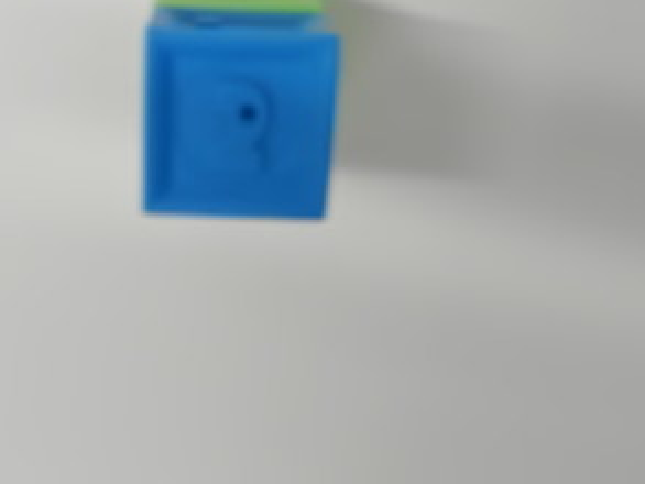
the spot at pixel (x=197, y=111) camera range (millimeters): 308
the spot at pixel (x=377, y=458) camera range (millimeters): 461
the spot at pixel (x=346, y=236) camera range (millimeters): 431
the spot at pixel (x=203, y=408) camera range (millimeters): 449
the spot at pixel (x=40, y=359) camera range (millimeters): 438
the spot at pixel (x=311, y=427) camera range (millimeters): 455
